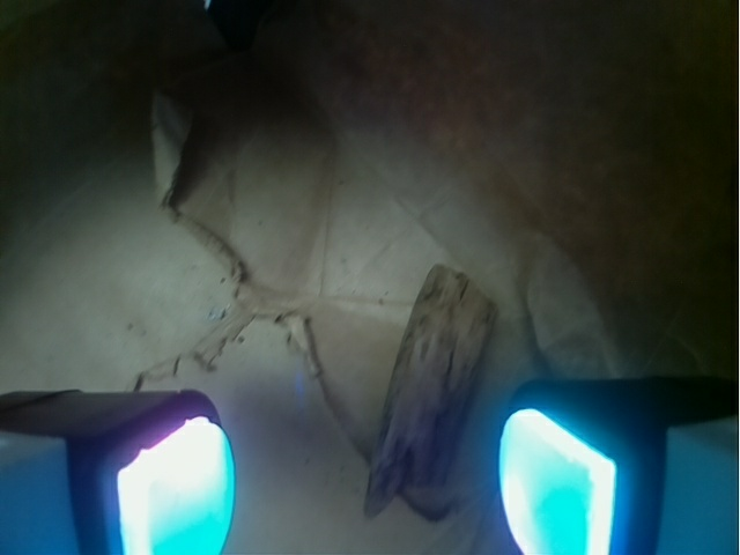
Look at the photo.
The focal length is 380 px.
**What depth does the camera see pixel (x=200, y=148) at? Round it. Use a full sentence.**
From where the picture was taken, pixel (x=200, y=148) is about 0.11 meters away.

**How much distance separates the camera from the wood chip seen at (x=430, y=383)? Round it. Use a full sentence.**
In this image, the depth of the wood chip seen at (x=430, y=383) is roughly 0.10 meters.

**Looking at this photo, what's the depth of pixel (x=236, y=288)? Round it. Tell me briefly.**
Pixel (x=236, y=288) sits 0.11 meters from the camera.

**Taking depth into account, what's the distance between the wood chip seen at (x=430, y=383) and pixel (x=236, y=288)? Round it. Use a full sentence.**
From the wood chip seen at (x=430, y=383) to pixel (x=236, y=288) it is 0.06 meters.

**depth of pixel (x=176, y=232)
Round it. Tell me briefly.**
Pixel (x=176, y=232) is at a depth of 0.11 meters.

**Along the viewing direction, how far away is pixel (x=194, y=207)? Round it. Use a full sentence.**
In this image, the depth of pixel (x=194, y=207) is roughly 0.11 meters.

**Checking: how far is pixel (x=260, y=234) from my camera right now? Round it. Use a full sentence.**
The estimated depth of pixel (x=260, y=234) from the camera is 0.11 meters.

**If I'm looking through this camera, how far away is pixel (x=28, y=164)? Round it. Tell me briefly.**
The image puts pixel (x=28, y=164) at a depth of 0.11 meters.

